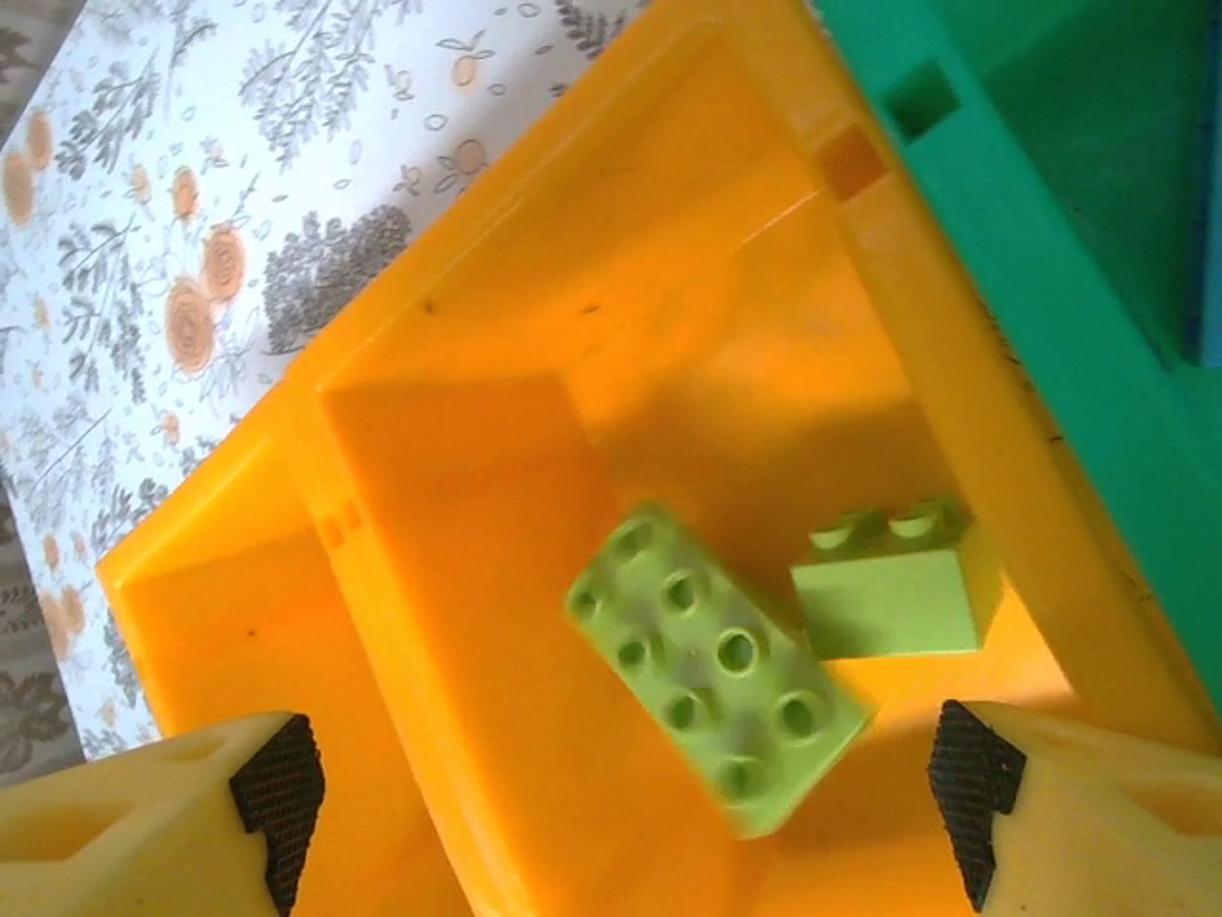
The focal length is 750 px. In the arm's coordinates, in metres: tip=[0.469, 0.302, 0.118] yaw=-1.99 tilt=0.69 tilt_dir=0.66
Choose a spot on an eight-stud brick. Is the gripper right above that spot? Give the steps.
Eight-stud brick: pixel (716, 669)
Going straight down, the gripper lands at: (815, 603)
Offset right in the image: about -0.015 m
Offset up in the image: about -0.013 m
Image right, in the arm's axes = (cos(yaw), sin(yaw)) = (cos(-1.99), sin(-1.99)) = (-0.407, -0.913)
Image up, in the arm's axes = (-sin(yaw), cos(yaw)) = (0.913, -0.407)
Move = offset right * image right + offset up * image up = -0.015 * (-0.407, -0.913) + (-0.013) * (0.913, -0.407) = (-0.006, 0.019) m
Goal = tip + move = (0.469, 0.302) + (-0.006, 0.019) = (0.463, 0.321) m
Distance to move = sqrt((-0.006)^2 + 0.019^2) = 0.01992 m
Lined up (within 0.02 m)? 0.01992 < 0.02, so yes
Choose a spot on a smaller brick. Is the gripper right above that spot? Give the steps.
Smaller brick: pixel (896, 575)
Going straight down, the gripper lands at: (815, 603)
Offset right in the image: about 0.015 m
Offset up in the image: about 0.008 m
Image right, in the arm's axes = (cos(yaw), sin(yaw)) = (cos(-1.99), sin(-1.99)) = (-0.407, -0.913)
Image up, in the arm's axes = (-sin(yaw), cos(yaw)) = (0.913, -0.407)
Move = offset right * image right + offset up * image up = 0.015 * (-0.407, -0.913) + 0.008 * (0.913, -0.407) = (0.001, -0.017) m
Goal = tip + move = (0.469, 0.302) + (0.001, -0.017) = (0.470, 0.285) m
Distance to move = sqrt(0.001^2 + (-0.017)^2) = 0.017 m
Lined up (within 0.02 m)? 0.017 < 0.02, so yes
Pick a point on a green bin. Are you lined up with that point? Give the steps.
Green bin: pixel (1032, 251)
Going straight down, the gripper lands at: (815, 603)
Offset right in the image: about 0.041 m
Offset up in the image: about 0.059 m
Image right, in the arm's axes = (cos(yaw), sin(yaw)) = (cos(-1.99), sin(-1.99)) = (-0.407, -0.913)
Image up, in the arm's axes = (-sin(yaw), cos(yaw)) = (0.913, -0.407)
Move = offset right * image right + offset up * image up = 0.041 * (-0.407, -0.913) + 0.059 * (0.913, -0.407) = (0.037, -0.061) m
Goal = tip + move = (0.469, 0.302) + (0.037, -0.061) = (0.506, 0.241) m
Distance to move = sqrt(0.037^2 + (-0.061)^2) = 0.071 m
Lined up (within 0.02 m)? 0.071 >= 0.02, so no
